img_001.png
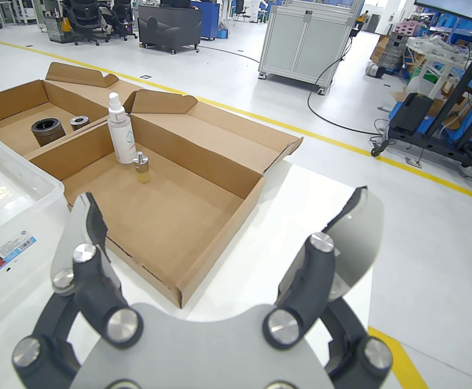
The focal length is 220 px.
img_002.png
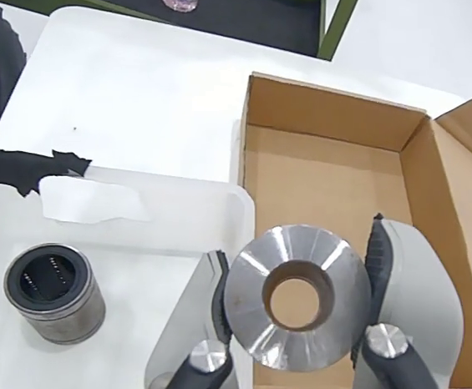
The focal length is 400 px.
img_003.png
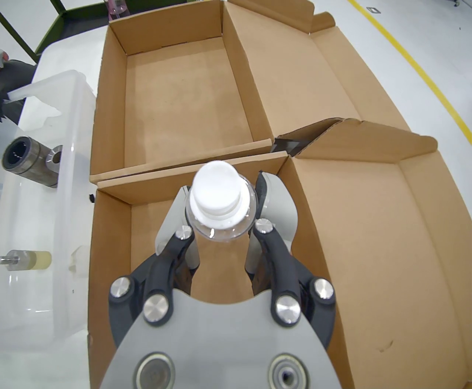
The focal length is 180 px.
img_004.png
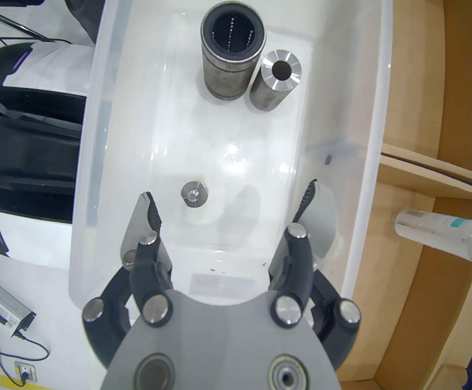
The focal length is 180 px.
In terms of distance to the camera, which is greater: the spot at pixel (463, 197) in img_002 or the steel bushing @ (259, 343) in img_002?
The spot at pixel (463, 197) in img_002

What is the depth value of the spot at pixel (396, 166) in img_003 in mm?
252mm

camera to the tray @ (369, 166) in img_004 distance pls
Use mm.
120mm

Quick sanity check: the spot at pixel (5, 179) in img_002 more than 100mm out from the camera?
Yes

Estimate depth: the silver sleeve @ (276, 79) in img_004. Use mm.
155mm

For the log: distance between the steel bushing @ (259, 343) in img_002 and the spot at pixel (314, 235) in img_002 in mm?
34mm

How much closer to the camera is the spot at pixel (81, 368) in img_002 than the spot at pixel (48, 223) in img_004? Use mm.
94mm

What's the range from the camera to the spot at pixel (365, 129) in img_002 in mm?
481mm

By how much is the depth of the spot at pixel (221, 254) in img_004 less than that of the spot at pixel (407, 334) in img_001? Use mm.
692mm

